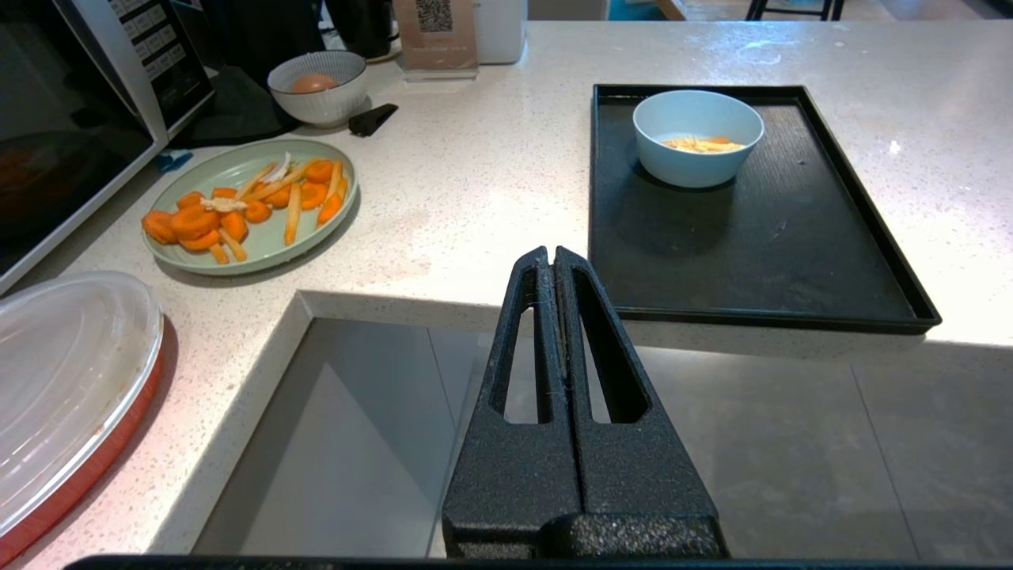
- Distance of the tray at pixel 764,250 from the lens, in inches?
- 17.4 in
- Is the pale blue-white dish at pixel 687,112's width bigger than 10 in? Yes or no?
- no
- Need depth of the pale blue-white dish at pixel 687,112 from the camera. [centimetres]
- 53.4 cm
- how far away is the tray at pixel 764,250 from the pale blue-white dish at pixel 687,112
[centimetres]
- 18.2 cm
